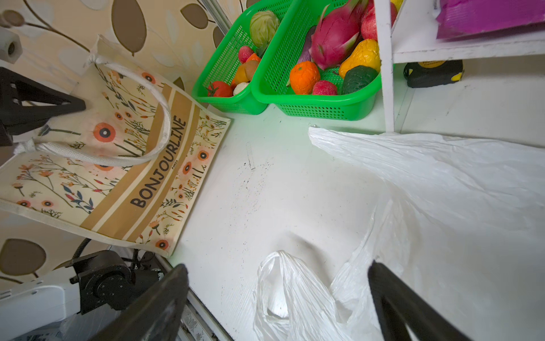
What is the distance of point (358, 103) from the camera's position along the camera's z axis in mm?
302

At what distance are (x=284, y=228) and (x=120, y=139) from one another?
34.2cm

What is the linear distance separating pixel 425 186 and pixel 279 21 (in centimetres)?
58.5

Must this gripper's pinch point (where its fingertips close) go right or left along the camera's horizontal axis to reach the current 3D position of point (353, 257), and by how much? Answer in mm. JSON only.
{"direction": "right", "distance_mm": 106}

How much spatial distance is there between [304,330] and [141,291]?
312 millimetres

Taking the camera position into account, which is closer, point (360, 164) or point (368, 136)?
point (368, 136)

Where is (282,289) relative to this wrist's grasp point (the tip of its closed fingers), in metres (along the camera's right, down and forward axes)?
(0.005, 0.132, 0.205)

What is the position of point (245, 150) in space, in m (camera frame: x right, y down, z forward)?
(-0.085, -0.037, 0.484)

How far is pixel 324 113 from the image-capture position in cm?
36.7

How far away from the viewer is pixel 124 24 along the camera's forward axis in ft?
1.744

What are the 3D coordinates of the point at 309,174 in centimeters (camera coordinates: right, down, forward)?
(5.8, 1.5, 36.6)

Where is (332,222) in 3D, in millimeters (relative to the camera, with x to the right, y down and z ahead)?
(85, 85, 307)

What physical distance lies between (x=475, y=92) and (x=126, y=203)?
640 millimetres

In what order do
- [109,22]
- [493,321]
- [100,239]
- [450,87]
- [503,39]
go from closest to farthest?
[503,39] < [493,321] < [450,87] < [100,239] < [109,22]

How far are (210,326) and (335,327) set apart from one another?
21.8 centimetres

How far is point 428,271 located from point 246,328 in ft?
0.888

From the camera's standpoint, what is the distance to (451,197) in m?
0.247

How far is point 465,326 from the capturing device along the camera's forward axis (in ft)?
0.644

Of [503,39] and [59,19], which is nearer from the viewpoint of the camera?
[503,39]

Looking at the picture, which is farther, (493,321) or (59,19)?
(59,19)

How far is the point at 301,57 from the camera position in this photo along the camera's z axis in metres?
0.464

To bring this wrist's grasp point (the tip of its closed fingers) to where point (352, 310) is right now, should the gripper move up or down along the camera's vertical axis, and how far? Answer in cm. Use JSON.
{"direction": "down", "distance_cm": 12.6}

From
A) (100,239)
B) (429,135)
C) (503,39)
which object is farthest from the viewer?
(100,239)

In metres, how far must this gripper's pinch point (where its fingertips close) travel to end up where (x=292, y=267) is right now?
0.192

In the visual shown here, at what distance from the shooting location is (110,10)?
506 millimetres

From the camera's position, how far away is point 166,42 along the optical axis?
0.617 meters

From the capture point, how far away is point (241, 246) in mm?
369
